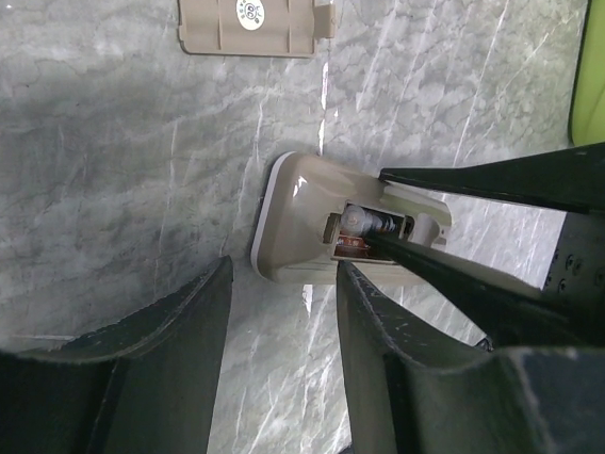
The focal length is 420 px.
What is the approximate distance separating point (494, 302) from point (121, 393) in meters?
0.117

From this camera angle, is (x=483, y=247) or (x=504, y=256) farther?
(x=504, y=256)

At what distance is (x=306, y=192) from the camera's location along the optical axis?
0.489 ft

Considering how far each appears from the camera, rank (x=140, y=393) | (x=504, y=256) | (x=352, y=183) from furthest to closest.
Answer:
(x=504, y=256)
(x=352, y=183)
(x=140, y=393)

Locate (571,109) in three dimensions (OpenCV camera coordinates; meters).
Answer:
(0.271, -0.119, 0.416)

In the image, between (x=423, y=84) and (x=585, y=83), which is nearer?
(x=423, y=84)

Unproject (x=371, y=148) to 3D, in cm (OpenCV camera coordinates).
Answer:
(3.3, -3.7, 19.9)

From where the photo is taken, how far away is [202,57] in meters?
0.128

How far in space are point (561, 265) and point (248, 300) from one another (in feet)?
0.413

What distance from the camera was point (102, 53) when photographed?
0.107 m

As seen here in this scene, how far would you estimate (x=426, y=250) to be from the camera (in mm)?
172

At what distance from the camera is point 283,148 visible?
0.160m

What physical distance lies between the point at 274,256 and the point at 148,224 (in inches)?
1.77

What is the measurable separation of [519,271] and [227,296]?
370 millimetres

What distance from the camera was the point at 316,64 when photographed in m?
0.161

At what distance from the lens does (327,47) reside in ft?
0.536

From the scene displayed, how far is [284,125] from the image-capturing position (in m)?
0.157

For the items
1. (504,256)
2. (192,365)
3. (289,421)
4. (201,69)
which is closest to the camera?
(192,365)

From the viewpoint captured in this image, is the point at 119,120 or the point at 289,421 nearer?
the point at 119,120

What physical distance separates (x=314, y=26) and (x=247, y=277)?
0.323 ft

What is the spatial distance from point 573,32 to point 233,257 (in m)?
0.389

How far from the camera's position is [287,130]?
0.159 metres

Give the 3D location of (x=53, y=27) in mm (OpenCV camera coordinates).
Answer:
(-60, -48, 99)
